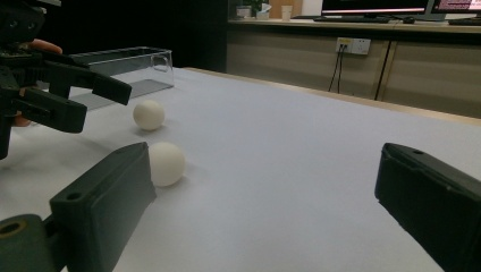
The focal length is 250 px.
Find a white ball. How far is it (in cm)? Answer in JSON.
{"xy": [166, 155], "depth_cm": 20.9}
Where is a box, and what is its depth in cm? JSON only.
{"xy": [138, 65], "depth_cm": 43.2}
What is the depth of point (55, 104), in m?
0.172
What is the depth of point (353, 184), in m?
0.228
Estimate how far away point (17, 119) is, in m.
0.233
